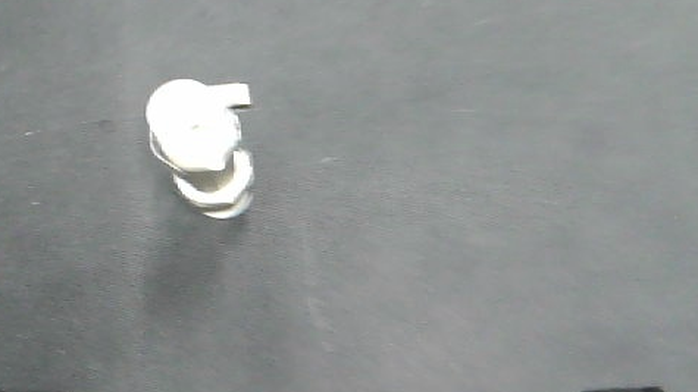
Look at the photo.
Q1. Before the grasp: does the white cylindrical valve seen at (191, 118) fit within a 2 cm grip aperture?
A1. no

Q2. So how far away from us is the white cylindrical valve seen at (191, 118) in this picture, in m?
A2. It's about 0.326 m away.

